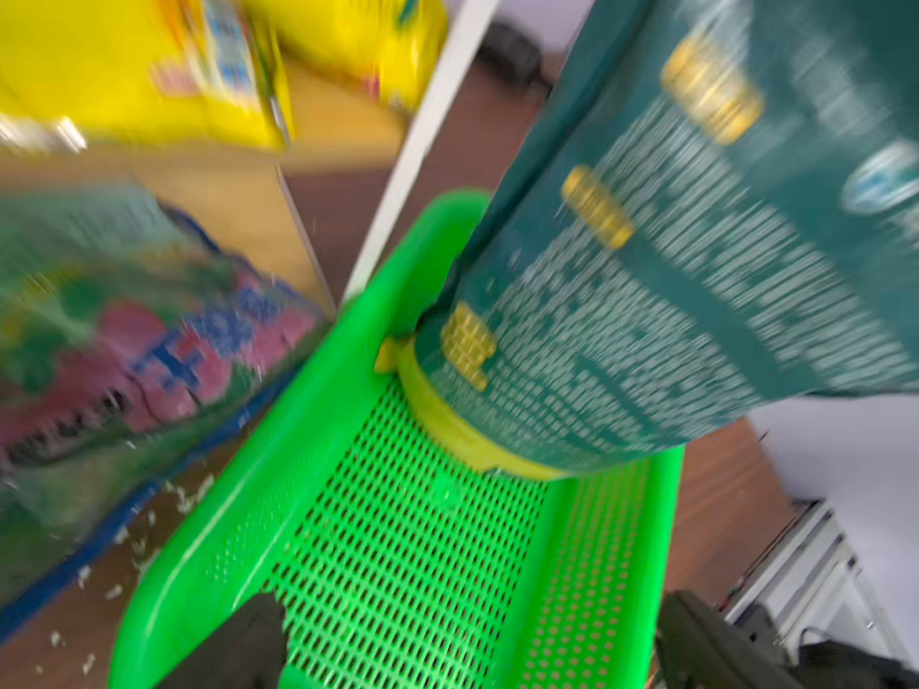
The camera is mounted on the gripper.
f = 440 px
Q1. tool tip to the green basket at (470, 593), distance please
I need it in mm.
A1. approx 267 mm

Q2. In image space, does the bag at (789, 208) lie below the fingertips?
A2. no

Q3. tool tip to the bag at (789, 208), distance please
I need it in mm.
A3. approx 151 mm

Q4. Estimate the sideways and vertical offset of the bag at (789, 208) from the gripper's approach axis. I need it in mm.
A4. right: 105 mm; up: 66 mm

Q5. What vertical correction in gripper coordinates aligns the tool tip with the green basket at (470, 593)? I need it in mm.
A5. down: 209 mm

